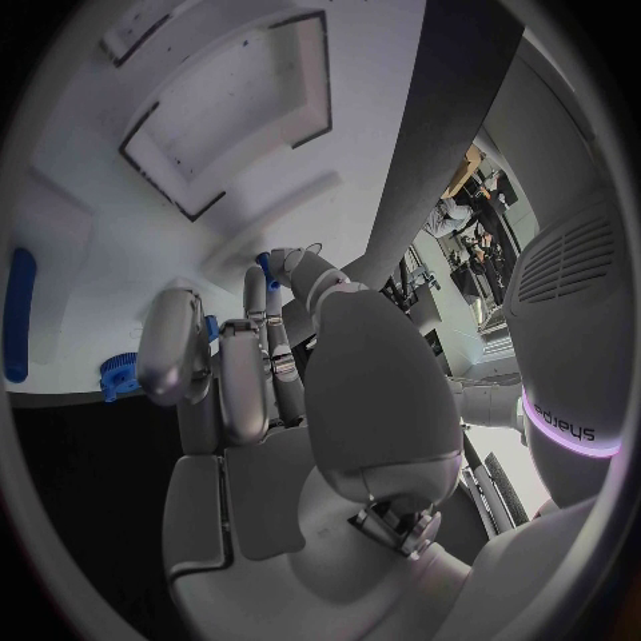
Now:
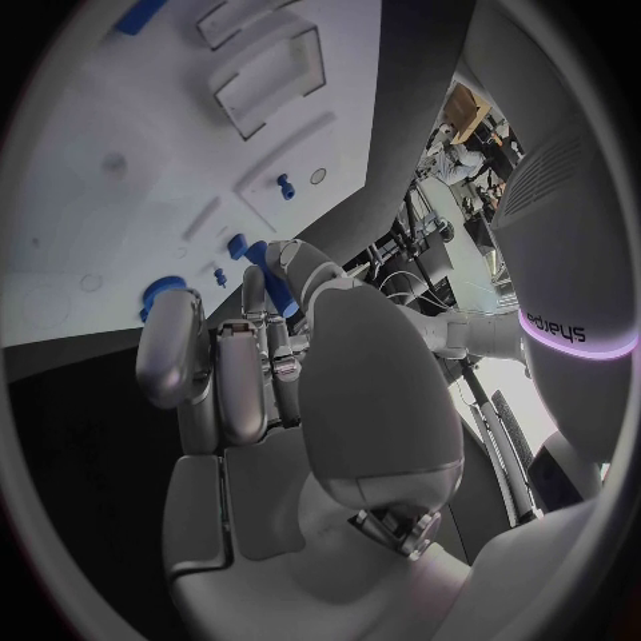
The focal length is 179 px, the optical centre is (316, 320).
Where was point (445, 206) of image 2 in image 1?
[433, 258]
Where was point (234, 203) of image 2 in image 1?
[202, 285]
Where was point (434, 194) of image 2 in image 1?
[424, 247]
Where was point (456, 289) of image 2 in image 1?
[443, 339]
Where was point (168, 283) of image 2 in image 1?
[125, 363]
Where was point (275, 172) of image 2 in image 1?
[253, 249]
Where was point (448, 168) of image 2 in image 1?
[436, 222]
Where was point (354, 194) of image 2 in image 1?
[353, 262]
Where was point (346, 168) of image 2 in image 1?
[346, 240]
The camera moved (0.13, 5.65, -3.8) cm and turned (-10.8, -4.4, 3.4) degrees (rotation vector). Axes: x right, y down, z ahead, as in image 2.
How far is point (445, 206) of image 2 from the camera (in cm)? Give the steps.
In image 1: (433, 258)
Lens distortion: too large to triangulate
Depth by eye ≈ 220.3 cm
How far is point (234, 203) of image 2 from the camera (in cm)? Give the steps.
In image 1: (202, 285)
Lens distortion: too large to triangulate
Depth by eye ≈ 15.8 cm
